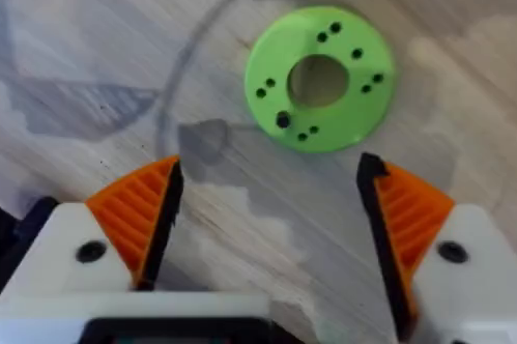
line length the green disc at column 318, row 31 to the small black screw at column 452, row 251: 13.0 cm
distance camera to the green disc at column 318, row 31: 21.0 cm
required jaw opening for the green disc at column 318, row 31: 8.6 cm
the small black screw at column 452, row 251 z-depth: 14.6 cm
